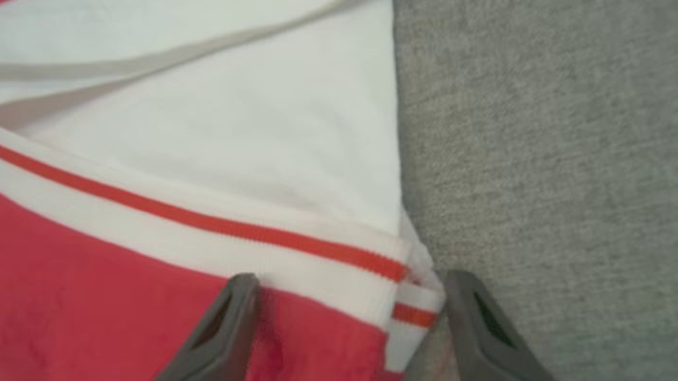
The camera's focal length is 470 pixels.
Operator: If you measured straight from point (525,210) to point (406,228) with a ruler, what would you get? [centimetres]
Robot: Roughly 2.5 centimetres
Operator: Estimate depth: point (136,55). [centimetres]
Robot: Roughly 12.6 centimetres
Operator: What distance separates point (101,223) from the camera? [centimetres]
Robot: Roughly 12.2 centimetres
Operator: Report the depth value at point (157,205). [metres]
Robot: Roughly 0.118 metres
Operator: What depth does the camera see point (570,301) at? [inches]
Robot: Roughly 3.6 inches
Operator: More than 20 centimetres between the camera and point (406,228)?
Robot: No
